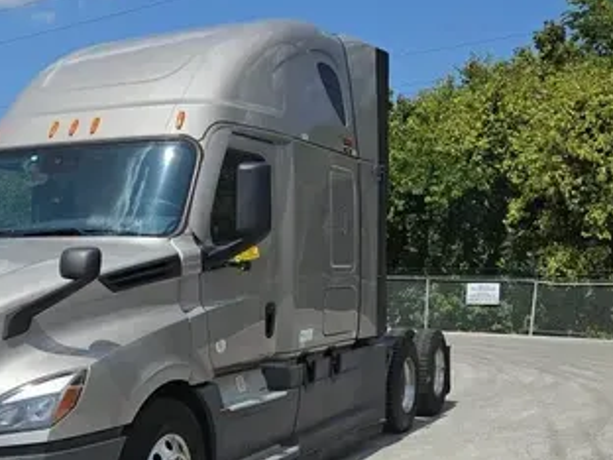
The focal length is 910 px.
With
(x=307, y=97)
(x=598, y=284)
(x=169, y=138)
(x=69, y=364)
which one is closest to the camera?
(x=69, y=364)

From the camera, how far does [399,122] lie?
111 ft

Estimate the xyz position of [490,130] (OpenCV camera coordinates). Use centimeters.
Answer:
(581, -313, 3077)

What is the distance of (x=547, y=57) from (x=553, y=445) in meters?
28.3

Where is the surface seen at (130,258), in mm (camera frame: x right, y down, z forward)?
(-1012, 163, 5179)

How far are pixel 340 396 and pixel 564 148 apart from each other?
842 inches

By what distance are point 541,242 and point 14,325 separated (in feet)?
85.1

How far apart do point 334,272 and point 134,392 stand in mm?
3340

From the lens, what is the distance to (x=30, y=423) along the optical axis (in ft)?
14.1

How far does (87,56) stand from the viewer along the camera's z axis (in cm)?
708

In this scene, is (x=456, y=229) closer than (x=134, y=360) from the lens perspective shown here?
No

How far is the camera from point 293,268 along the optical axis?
6.97 meters

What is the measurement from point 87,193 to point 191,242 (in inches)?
32.4

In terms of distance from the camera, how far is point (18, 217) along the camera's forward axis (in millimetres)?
5944

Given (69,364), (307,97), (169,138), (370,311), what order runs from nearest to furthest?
1. (69,364)
2. (169,138)
3. (307,97)
4. (370,311)

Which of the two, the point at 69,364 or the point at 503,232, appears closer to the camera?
the point at 69,364

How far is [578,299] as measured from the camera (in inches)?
1064

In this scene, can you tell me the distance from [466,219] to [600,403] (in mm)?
18300

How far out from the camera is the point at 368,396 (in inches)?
343

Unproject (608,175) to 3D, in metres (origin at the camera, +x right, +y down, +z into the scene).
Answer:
(8.46, -1.47, 27.46)

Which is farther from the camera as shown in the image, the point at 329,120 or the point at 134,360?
the point at 329,120

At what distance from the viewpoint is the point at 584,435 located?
10132 millimetres

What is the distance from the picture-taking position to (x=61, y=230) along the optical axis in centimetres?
571
